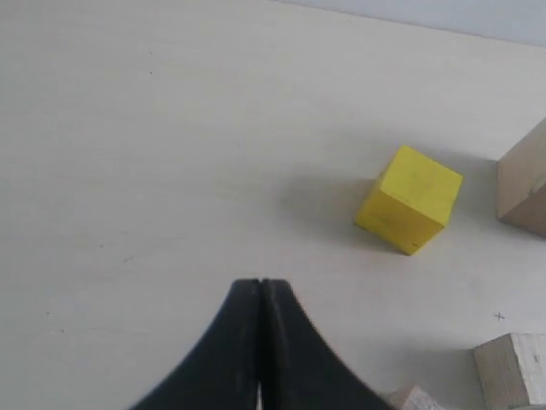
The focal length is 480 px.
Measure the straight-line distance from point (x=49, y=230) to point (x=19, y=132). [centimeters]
Just about 10.0 cm.

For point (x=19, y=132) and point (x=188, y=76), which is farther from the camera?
I think point (x=188, y=76).

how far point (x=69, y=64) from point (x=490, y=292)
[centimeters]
Around 45.1 cm, point to point.

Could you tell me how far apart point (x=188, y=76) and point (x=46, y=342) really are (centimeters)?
Around 28.5 cm, point to point.

